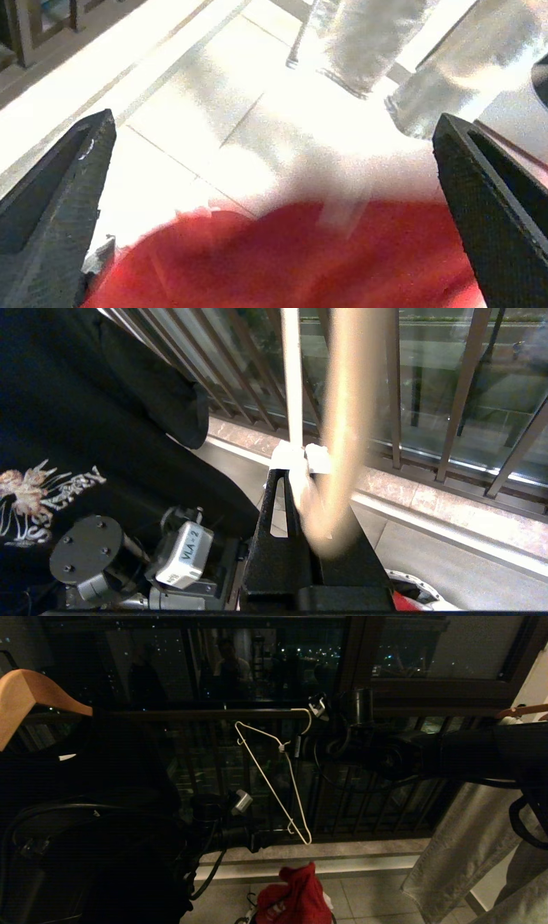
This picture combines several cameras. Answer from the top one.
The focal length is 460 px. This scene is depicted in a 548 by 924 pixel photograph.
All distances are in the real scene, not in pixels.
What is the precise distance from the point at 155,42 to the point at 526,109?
1.11 metres

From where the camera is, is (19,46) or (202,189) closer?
(19,46)

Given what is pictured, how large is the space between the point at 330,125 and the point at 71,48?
799mm

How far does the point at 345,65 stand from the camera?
0.85 meters

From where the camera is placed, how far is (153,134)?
1.13 meters

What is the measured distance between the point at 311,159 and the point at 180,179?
39.0 centimetres

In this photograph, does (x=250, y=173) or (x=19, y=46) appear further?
(x=250, y=173)

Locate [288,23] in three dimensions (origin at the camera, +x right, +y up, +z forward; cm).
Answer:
(4.7, 42.9, 149.7)

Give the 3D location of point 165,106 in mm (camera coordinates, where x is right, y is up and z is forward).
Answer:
(-287, 126, 1182)

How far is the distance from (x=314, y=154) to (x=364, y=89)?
18.41 inches

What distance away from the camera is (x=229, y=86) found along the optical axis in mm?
1307

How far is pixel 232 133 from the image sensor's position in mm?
1238

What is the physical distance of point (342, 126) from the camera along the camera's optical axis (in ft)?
4.60

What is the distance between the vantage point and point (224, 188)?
1.14m

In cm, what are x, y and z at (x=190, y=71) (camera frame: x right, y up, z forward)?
(-23.6, 23.4, 127.0)

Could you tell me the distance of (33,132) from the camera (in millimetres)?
745

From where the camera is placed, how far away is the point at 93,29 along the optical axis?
33.31 inches

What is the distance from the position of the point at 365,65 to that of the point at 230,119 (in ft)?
1.70

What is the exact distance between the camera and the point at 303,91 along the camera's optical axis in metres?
1.41

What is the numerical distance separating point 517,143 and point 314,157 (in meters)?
0.69

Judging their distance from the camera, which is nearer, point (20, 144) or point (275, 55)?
point (20, 144)
